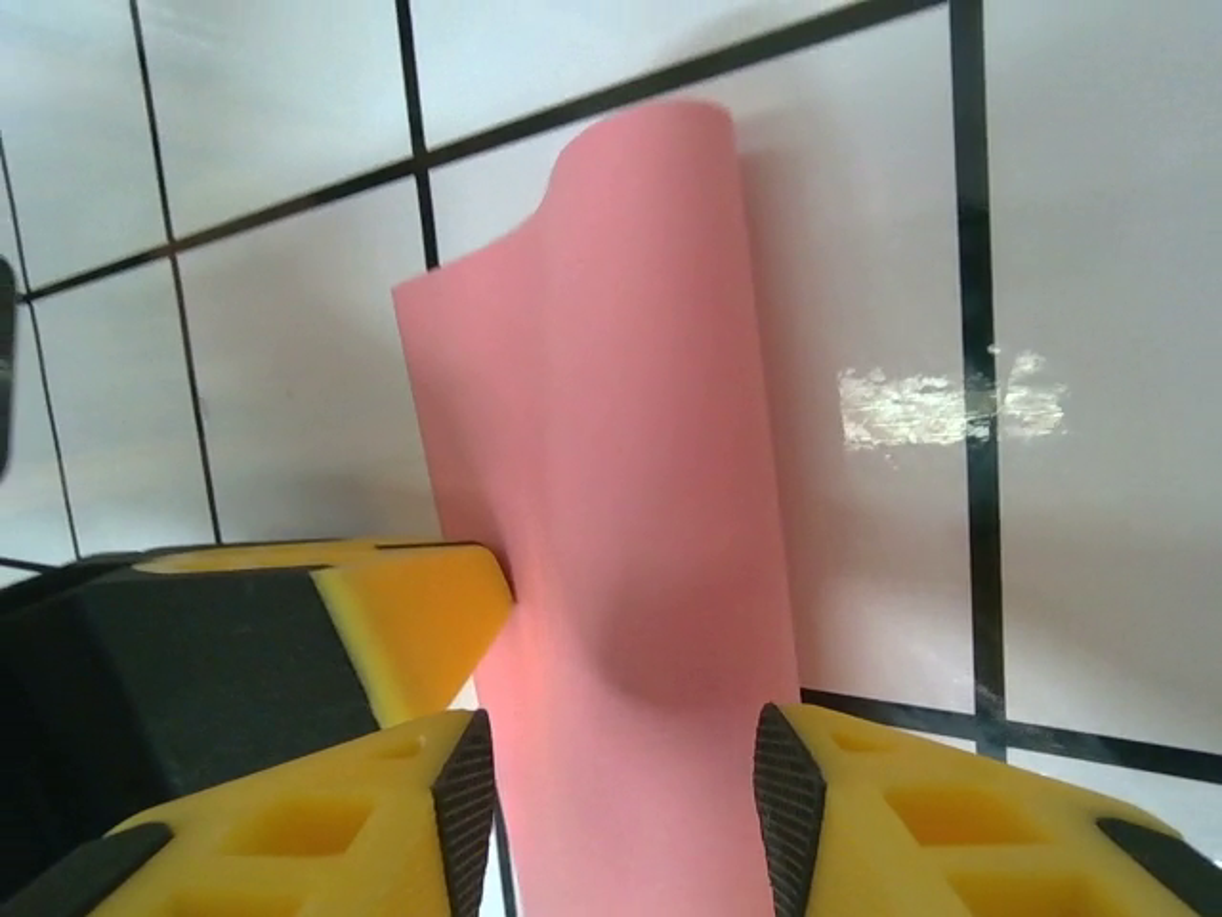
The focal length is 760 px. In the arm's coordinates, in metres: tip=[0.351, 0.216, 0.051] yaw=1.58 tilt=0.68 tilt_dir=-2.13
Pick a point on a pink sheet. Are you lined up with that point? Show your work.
Pink sheet: pixel (583, 354)
Spot straight below the gripper: (720, 675)
Offset right in the image ≈ -0.021 m
Offset up in the image ≈ 0.049 m
Image right, in the arm's axes = (cos(yaw), sin(yaw)) = (cos(1.58), sin(1.58)) = (-0.009, 1.000)
Image up, in the arm's axes = (-sin(yaw), cos(yaw)) = (-1.000, -0.009)
Move = offset right × image right + offset up × image up = -0.021 × (-0.009, 1.000) + 0.049 × (-1.000, -0.009) = (-0.049, -0.021) m
Target = tip + move = (0.351, 0.216) + (-0.049, -0.021) = (0.302, 0.195) m
Distance to move = √((-0.049)² + (-0.021)²) = 0.053 m
Lined up (within 0.02 m)? 0.053 ≥ 0.02, so no
